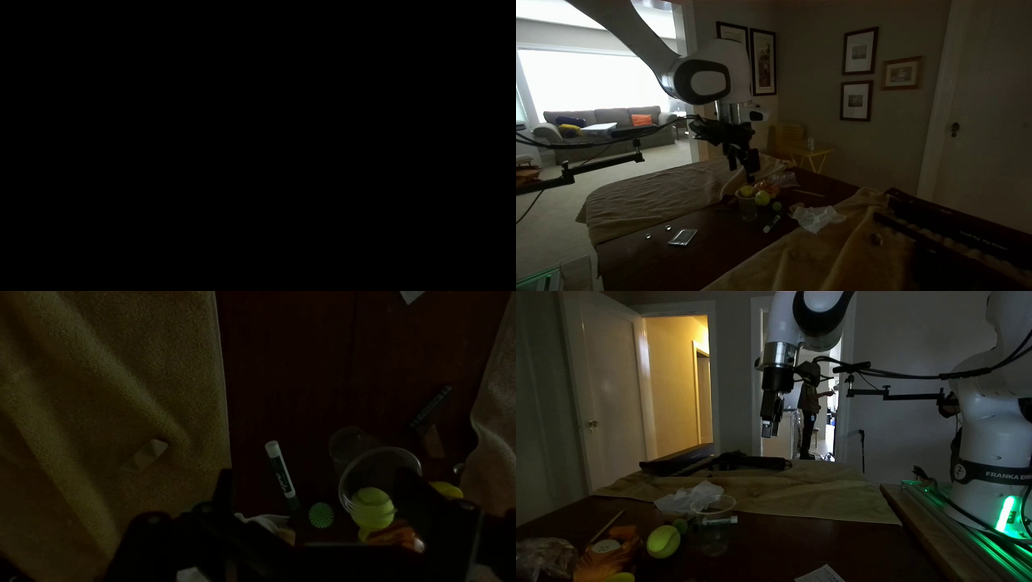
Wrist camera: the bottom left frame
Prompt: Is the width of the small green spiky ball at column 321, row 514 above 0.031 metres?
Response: Yes

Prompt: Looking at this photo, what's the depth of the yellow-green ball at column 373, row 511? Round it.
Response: 42 centimetres

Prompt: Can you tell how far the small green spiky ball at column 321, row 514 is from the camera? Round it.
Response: 46 centimetres

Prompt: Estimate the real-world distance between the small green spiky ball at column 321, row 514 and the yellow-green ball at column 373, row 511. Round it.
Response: 8 centimetres

